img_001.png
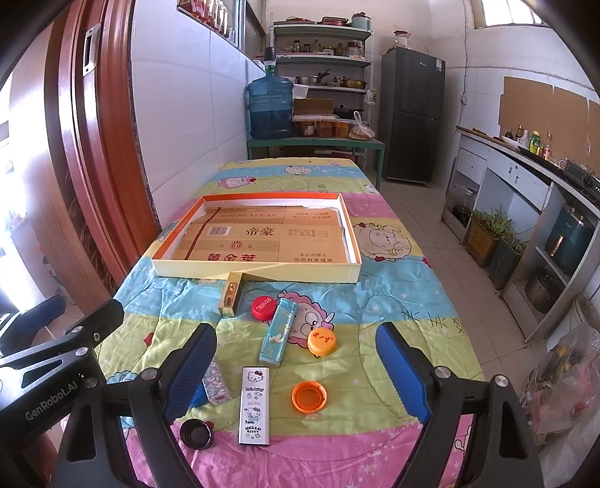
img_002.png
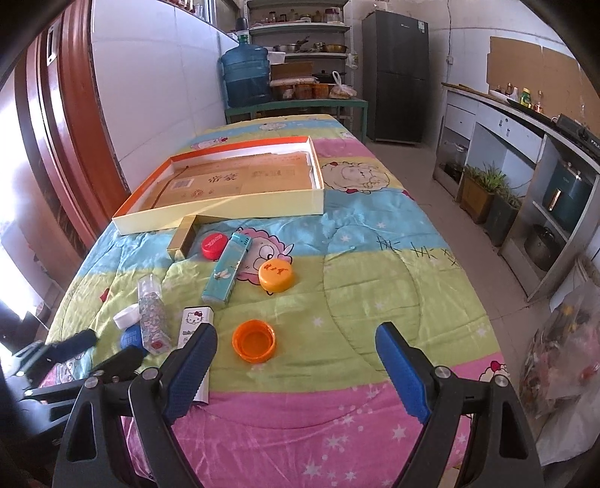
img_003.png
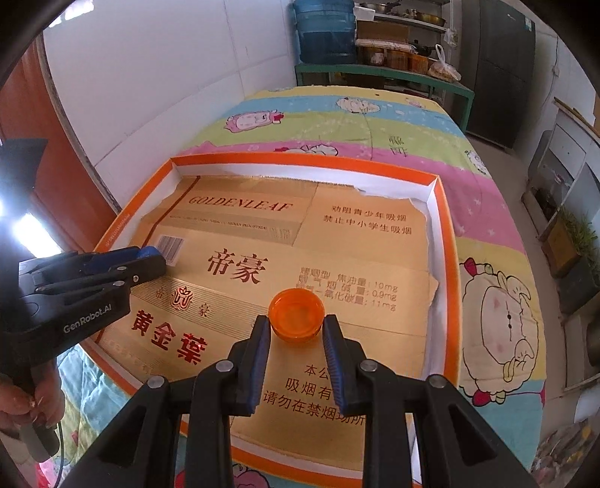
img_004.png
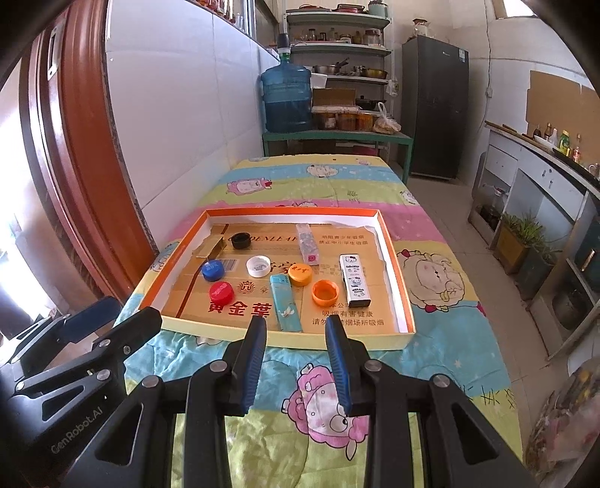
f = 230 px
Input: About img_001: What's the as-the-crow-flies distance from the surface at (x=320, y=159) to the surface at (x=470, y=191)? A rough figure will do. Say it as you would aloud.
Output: One thousand one hundred ninety-three millimetres.
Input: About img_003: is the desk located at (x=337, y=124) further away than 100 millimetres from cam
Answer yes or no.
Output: Yes.
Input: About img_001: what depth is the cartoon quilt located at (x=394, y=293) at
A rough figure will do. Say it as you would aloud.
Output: Two hundred eighty-eight millimetres.
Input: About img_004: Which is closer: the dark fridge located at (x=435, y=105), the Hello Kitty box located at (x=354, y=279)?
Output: The Hello Kitty box.
